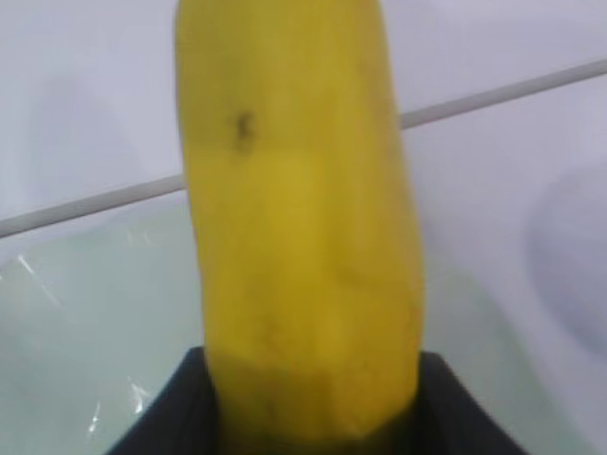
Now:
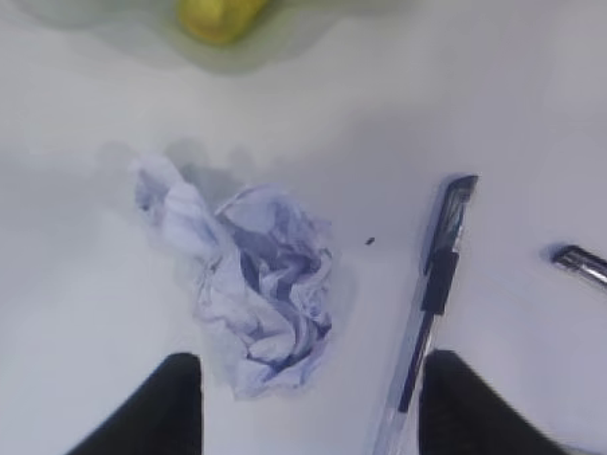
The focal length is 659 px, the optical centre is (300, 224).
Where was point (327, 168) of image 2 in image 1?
out of view
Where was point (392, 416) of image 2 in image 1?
out of view
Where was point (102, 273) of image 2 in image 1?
out of view
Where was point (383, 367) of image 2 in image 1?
out of view
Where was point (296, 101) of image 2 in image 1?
out of view
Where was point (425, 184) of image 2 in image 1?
out of view
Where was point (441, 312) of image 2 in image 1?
out of view
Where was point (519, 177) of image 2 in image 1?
out of view
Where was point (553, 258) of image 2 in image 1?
out of view
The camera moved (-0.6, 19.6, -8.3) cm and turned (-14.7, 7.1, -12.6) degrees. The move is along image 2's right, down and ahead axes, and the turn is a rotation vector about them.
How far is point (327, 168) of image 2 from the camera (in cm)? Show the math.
Same point in image 1: out of view, so can't triangulate
Depth by eye ≈ 30.3 cm
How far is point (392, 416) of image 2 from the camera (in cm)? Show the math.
Same point in image 1: out of view, so can't triangulate
Depth by eye ≈ 28.8 cm
